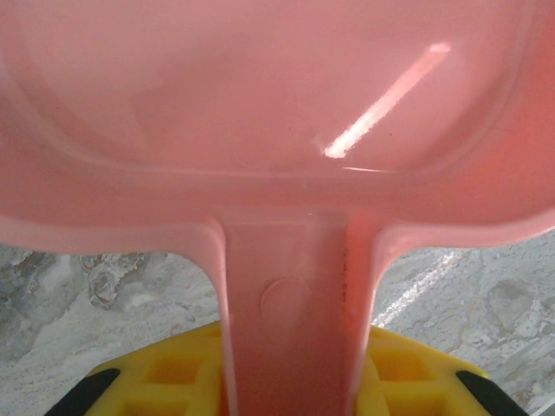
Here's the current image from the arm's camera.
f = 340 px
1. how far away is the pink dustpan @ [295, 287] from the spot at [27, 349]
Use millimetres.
292
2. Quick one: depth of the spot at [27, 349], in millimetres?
255
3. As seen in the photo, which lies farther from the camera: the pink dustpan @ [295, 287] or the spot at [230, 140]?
spot at [230, 140]
